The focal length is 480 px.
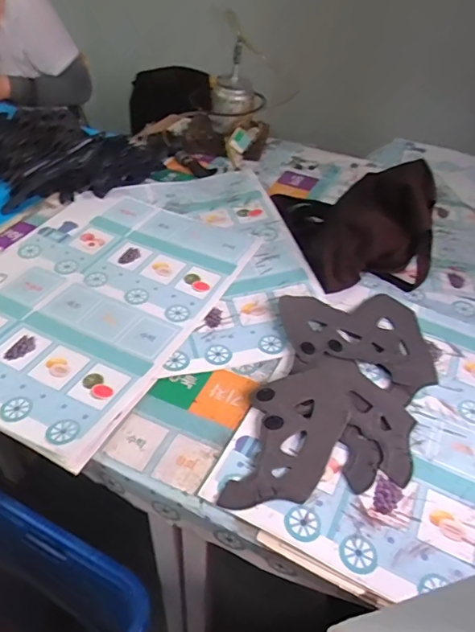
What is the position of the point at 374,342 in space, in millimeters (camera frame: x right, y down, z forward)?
(202, 39, 710)

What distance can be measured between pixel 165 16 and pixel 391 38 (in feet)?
2.881

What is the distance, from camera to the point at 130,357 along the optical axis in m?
0.680

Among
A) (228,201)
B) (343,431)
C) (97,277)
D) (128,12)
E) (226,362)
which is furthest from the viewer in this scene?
(128,12)

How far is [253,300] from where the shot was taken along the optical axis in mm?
779

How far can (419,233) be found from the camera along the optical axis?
73.3cm

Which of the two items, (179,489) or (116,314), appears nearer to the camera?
(179,489)

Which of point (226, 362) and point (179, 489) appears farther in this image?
point (226, 362)

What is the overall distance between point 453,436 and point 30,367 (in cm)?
57.0

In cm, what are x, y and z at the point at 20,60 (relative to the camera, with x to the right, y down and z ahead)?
(-56.3, -66.4, 125.0)

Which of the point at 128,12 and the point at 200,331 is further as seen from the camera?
the point at 128,12

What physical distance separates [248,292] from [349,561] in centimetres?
42.6

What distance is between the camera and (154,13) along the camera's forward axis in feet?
4.288

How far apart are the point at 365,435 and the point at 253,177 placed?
0.572 metres

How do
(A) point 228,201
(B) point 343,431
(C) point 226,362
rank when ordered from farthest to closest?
1. (A) point 228,201
2. (C) point 226,362
3. (B) point 343,431

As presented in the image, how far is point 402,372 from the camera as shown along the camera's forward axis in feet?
2.206

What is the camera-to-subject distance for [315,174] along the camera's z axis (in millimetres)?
1017

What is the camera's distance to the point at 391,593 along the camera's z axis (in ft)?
1.584

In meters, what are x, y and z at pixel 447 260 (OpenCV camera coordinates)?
(0.379, -0.101, 0.869)

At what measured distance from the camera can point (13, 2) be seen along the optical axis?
46.18 inches

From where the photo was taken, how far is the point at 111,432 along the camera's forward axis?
0.600 meters

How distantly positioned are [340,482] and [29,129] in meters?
0.921

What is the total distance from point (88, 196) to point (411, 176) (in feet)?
1.963
